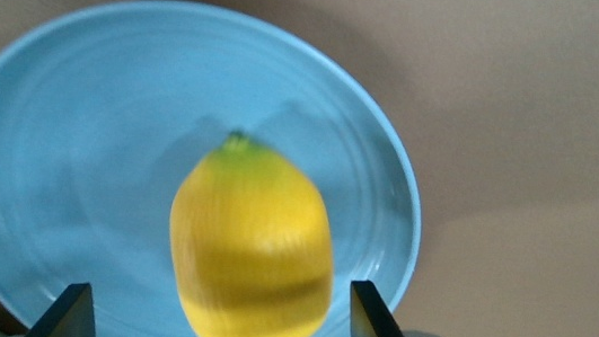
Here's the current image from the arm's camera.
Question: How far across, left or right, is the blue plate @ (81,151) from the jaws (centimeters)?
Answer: left 7cm

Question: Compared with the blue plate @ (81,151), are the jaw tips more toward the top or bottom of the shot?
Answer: bottom

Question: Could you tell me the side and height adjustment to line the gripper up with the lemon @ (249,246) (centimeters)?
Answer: right 1cm, up 3cm

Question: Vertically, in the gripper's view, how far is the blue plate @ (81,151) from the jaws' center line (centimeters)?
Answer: up 5cm

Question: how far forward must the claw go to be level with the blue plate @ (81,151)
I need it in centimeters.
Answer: 4cm

